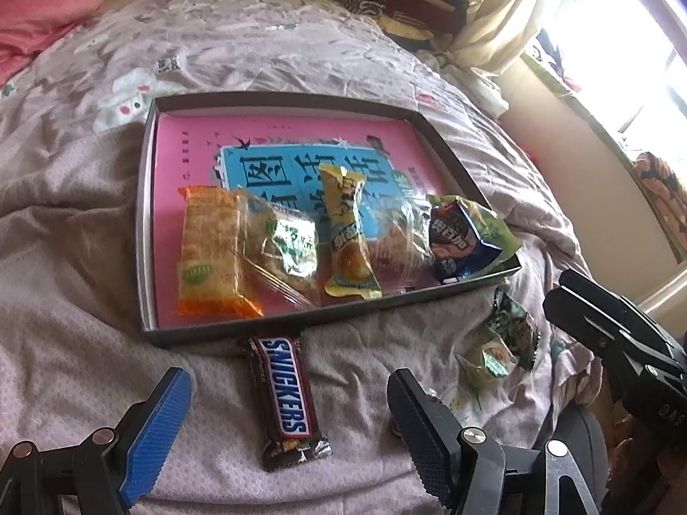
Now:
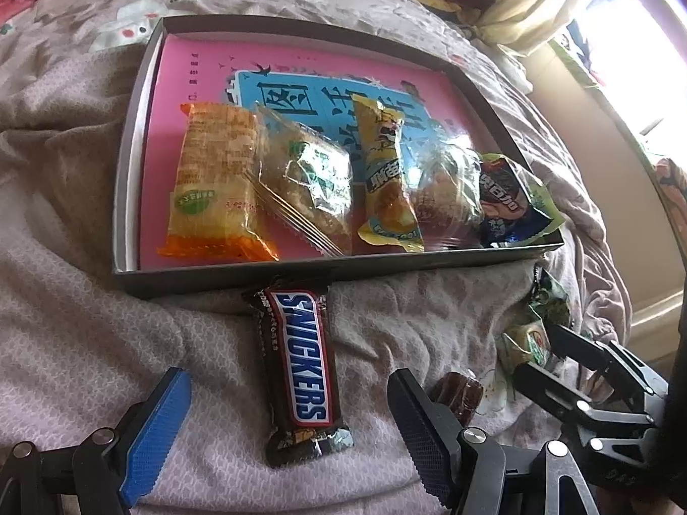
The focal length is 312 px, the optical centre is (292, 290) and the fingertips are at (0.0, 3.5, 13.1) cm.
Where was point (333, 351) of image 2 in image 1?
[309, 380]
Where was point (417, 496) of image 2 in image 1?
[390, 493]
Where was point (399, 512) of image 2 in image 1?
[374, 505]
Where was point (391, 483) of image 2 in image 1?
[363, 481]
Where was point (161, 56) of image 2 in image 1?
[156, 137]
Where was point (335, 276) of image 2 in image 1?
[306, 323]
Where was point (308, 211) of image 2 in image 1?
[283, 275]
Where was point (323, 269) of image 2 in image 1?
[296, 320]
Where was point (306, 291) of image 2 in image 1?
[284, 337]
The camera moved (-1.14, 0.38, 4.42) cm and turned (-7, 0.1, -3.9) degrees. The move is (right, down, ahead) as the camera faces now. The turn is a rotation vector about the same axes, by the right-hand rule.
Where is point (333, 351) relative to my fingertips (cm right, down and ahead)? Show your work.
Same point in image 1: (309, 380)
Lens distortion: small
With the camera's turn undone = (309, 380) rotated by (7, -0.1, 3.9) degrees = (303, 341)
Disparity in x = 303 - 333 = -30 px
Pixels from centre = 303 - 292 = 11 px
Depth = (focal length * move right - pixels from centre * move ahead) / disparity = (312 * (-1.14) - 11 * 4.42) / (-30) = (-355.68 - 48.62) / (-30) = -404.3 / (-30) = 13.5 cm
Right of the camera = (x - centre x) * depth / focal length = (333 - 292) * 13.5 / 312 = 1.8 cm
Down from the camera = (y - centre y) * depth / focal length = (351 - 290) * 13.5 / 312 = 2.6 cm
Offset = (right, down, depth) - fingertips = (1.8, 2.6, 13.5) - (0.0, 3.5, 13.1) = (1.8, -0.9, 0.4) cm
Between the fingers? maybe
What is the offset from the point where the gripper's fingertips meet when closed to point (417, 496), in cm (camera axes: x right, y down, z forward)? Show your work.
Same point in image 1: (390, 493)
Lens distortion: noticeable, but triangulation still works here
With the camera's turn undone = (390, 493) rotated by (7, -0.1, 3.9) degrees = (371, 448)
Disparity in y = 448 - 496 = -48 px
Pixels from centre = 448 - 290 = 158 px
Depth = (focal length * move down - pixels from centre * move ahead) / disparity = (312 * 0.38 - 158 * 4.42) / (-48) = (118.56 - 698.36) / (-48) = -579.8 / (-48) = 12.1 cm
Right of the camera ~ 6.3 cm
Down from the camera ~ 10.3 cm
Offset = (right, down, depth) - fingertips = (6.3, 10.3, 12.1) - (0.0, 3.5, 13.1) = (6.3, 6.8, -1.0) cm
Between the fingers? no
